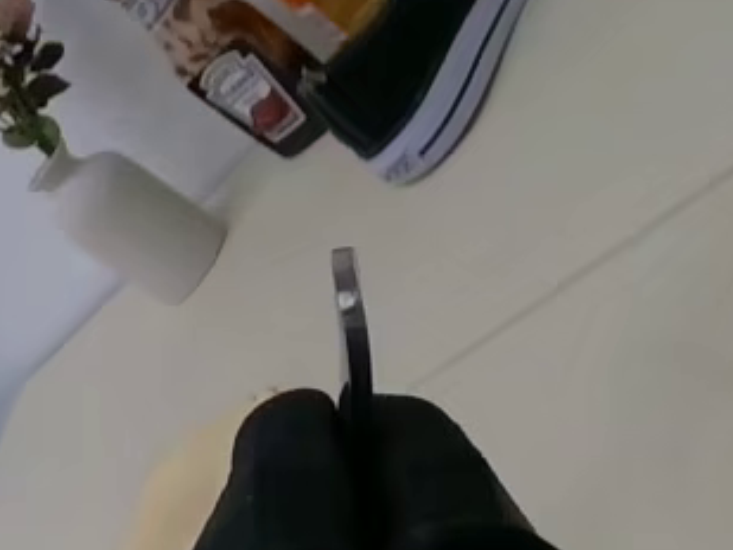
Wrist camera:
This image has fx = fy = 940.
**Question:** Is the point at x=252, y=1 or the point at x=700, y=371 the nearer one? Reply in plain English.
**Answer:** That would be the point at x=700, y=371.

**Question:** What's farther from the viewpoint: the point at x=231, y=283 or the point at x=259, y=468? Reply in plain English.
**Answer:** The point at x=231, y=283 lies farther out.

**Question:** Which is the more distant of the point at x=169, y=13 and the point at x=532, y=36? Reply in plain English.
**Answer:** The point at x=169, y=13, I'd say.

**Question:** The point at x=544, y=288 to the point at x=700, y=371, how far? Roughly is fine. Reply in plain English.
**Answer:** roughly 90mm

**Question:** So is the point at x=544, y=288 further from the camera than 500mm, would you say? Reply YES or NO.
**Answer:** NO

